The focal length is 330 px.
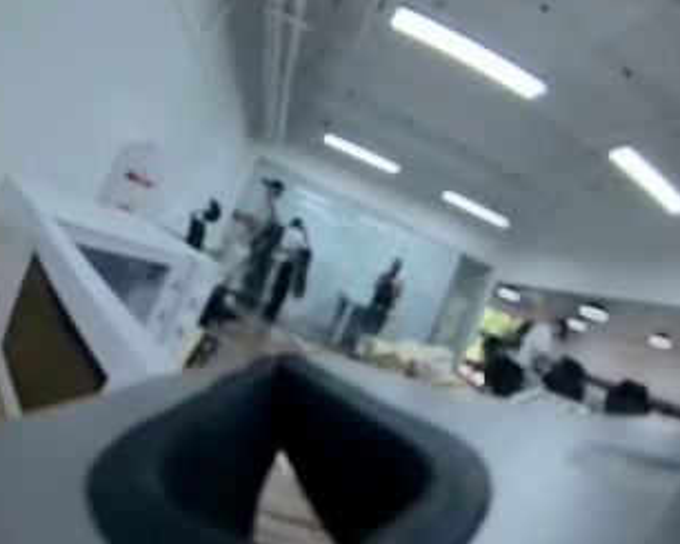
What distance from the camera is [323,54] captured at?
383.9 centimetres

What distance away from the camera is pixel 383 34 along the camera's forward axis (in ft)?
10.125

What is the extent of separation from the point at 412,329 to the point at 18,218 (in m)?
5.829

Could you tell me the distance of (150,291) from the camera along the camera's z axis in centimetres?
63.6

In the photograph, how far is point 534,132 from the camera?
12.460 feet

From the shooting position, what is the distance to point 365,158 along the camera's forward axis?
5519mm

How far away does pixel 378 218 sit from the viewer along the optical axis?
18.432 ft

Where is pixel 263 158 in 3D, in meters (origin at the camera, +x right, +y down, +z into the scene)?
(-1.242, -1.855, 5.187)

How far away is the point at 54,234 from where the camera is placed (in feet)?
0.999

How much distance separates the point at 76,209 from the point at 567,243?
6771 millimetres

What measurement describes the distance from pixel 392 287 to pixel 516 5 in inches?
150.43

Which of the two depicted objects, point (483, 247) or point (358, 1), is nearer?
point (358, 1)

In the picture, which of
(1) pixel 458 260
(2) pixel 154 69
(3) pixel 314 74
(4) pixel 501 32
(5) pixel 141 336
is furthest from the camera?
(1) pixel 458 260

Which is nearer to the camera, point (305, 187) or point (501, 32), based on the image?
point (501, 32)

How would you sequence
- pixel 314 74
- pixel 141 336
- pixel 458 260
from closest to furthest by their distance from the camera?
1. pixel 141 336
2. pixel 314 74
3. pixel 458 260

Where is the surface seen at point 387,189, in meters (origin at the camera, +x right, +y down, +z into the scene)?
(0.843, -1.381, 5.669)

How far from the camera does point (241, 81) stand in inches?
125.28

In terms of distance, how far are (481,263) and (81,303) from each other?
6.486 m

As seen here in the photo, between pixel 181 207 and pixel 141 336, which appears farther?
pixel 181 207

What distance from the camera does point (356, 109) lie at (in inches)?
195.00

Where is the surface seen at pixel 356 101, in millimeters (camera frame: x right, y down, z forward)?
(324, -2563, 4669)

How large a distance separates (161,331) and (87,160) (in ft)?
4.338

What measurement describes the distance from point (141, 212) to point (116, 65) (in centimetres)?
89.8
